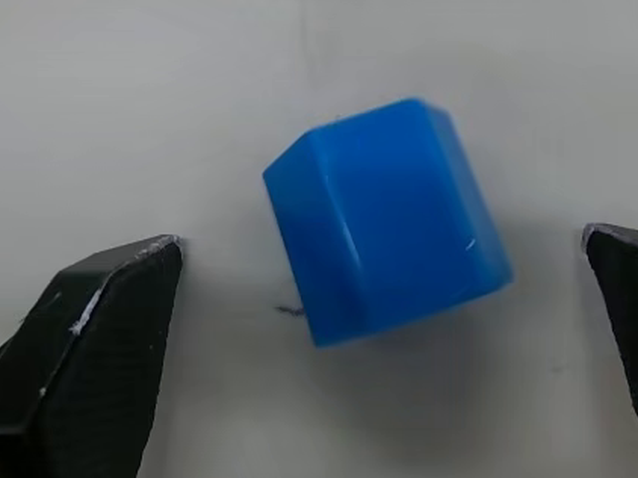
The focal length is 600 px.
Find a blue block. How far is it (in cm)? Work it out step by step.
Location: (386, 220)
Endpoints: (349, 117), (417, 320)
Span in the image = sqrt((417 - 349)**2 + (320 - 117)**2) = 214 px
Physical span ~ 3.0 cm
Distance from the camera = focal length * physical span / span in the image = 600 * 3.0 / 214 = 8.4 cm
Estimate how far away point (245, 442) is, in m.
0.093
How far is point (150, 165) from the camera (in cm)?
10.3
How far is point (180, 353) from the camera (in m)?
0.097
